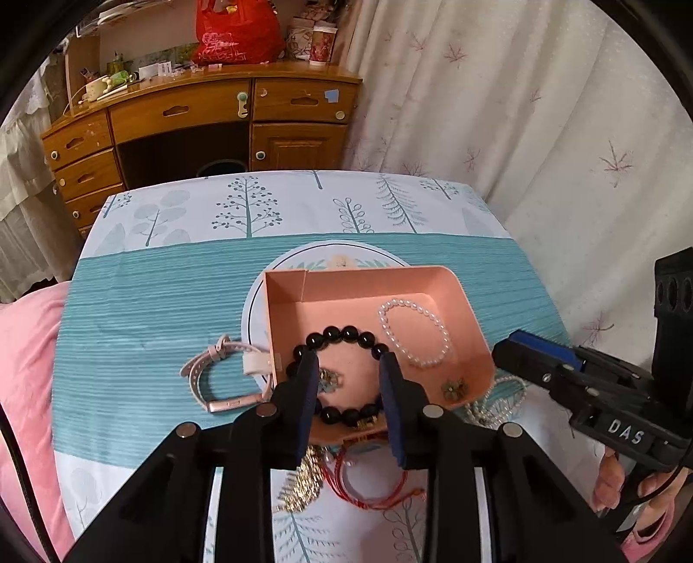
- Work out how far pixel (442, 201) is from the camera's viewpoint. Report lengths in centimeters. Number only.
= 40.1
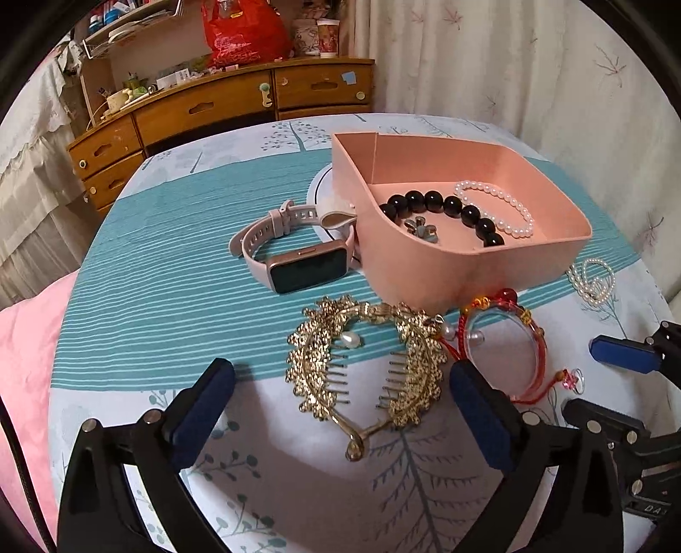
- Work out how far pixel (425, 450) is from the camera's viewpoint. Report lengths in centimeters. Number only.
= 9.2
